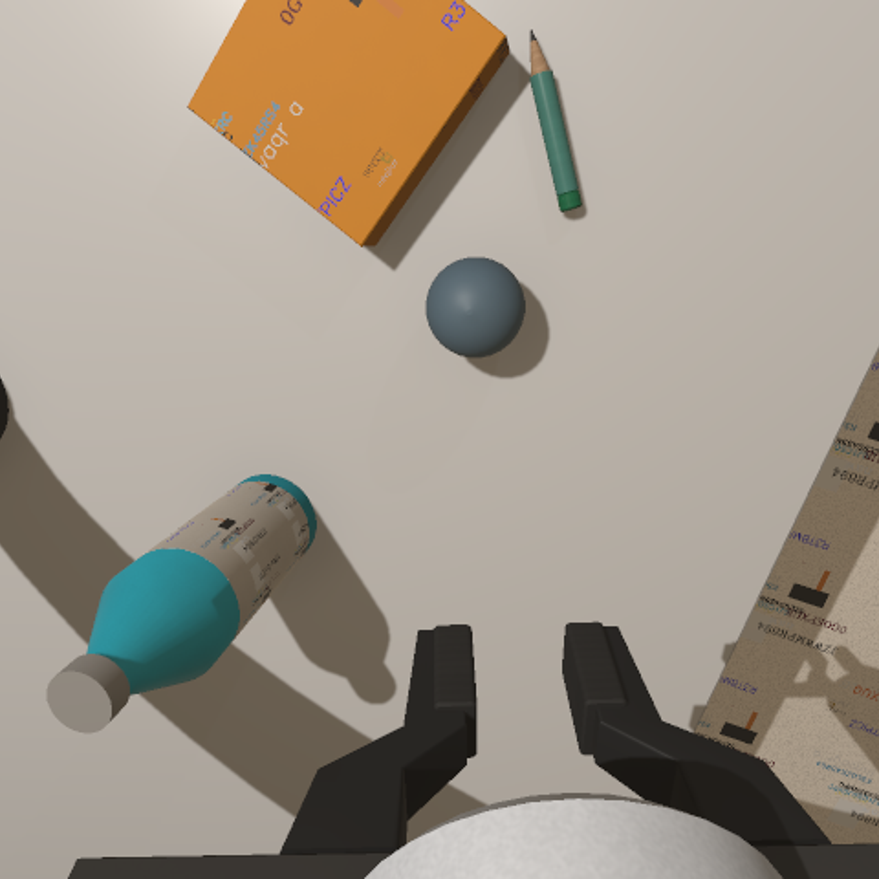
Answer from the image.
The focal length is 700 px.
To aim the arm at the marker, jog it 48 mm to the right and 86 mm up.
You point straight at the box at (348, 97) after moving 63 mm to the left and 102 mm up.
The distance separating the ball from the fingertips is 253 mm.
